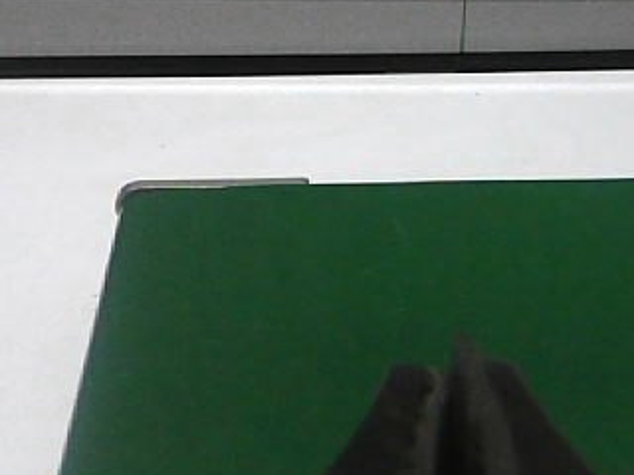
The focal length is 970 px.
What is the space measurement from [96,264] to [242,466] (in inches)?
7.37

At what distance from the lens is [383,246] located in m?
0.39

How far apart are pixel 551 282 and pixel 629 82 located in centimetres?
24.0

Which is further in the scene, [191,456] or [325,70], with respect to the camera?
[325,70]

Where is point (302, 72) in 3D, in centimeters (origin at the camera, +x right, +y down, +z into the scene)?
(-0.9, -9.9, 58.7)

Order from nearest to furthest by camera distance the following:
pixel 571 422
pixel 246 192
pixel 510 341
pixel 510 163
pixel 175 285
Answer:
pixel 571 422 < pixel 510 341 < pixel 175 285 < pixel 246 192 < pixel 510 163

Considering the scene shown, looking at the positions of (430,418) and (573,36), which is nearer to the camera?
(430,418)

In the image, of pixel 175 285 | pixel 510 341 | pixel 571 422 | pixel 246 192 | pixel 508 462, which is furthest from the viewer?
pixel 246 192

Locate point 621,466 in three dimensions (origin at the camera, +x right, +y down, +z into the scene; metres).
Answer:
(0.100, 0.076, 0.316)

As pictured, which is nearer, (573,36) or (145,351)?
(145,351)

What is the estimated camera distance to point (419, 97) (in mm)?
564

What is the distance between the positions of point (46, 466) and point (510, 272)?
0.20 metres

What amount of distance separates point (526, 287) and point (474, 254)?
0.03 m

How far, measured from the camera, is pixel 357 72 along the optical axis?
1.919ft

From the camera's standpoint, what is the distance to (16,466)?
0.41 m

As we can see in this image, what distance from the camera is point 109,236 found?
1.629 feet

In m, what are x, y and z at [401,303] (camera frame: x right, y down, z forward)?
(0.032, 0.025, 0.370)

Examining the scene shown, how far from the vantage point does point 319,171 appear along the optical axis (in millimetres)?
524

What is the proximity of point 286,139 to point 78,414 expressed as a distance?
236 mm

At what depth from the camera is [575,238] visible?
1.269 feet

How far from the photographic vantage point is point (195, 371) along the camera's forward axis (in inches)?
13.94

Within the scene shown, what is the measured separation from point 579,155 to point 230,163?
0.19m

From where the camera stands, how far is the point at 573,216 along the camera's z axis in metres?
0.40
